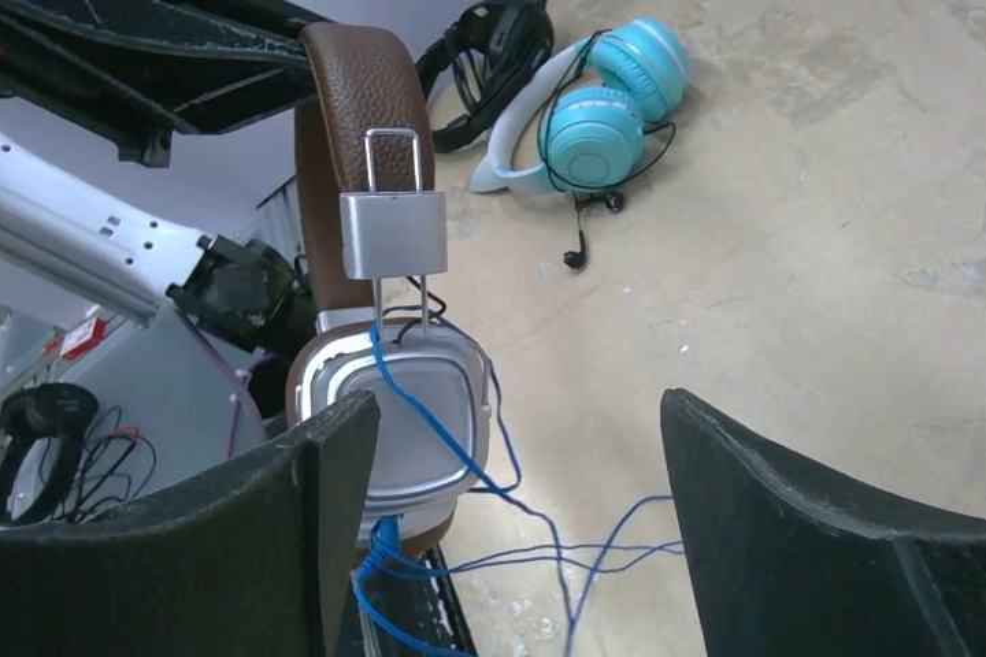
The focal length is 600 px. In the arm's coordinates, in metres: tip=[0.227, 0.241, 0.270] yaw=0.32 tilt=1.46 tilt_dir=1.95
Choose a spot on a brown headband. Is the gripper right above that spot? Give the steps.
Brown headband: at (362, 62)
Going straight down, the gripper lands at: (735, 570)
Gap right in the image ~ -0.033 m
Gap up in the image ~ 0.105 m
Image right, in the arm's axes = (cos(yaw), sin(yaw)) = (cos(0.32), sin(0.32)) = (0.949, 0.315)
Image up, in the arm's axes = (-sin(yaw), cos(yaw)) = (-0.315, 0.949)
Move = gap right * image right + gap up * image up = -0.033 * (0.949, 0.315) + 0.105 * (-0.315, 0.949) = (-0.064, 0.089) m
New position = tip + move = (0.227, 0.241) + (-0.064, 0.089) = (0.163, 0.330) m
Length of the move = sqrt((-0.064)**2 + 0.089**2) = 0.110 m
Lined up (within 0.02 m)? 0.110 >= 0.02, so no
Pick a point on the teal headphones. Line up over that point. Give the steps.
Teal headphones: at (600, 122)
Going straight down, the gripper lands at: (735, 570)
Gap right in the image ~ -0.028 m
Gap up in the image ~ 0.319 m
Image right, in the arm's axes = (cos(yaw), sin(yaw)) = (cos(0.32), sin(0.32)) = (0.949, 0.315)
Image up, in the arm's axes = (-sin(yaw), cos(yaw)) = (-0.315, 0.949)
Move = gap right * image right + gap up * image up = -0.028 * (0.949, 0.315) + 0.319 * (-0.315, 0.949) = (-0.127, 0.294) m
New position = tip + move = (0.227, 0.241) + (-0.127, 0.294) = (0.100, 0.535) m
Length of the move = sqrt((-0.127)**2 + 0.294**2) = 0.320 m
Lined up to begin with (within 0.02 m)? 0.320 >= 0.02, so no
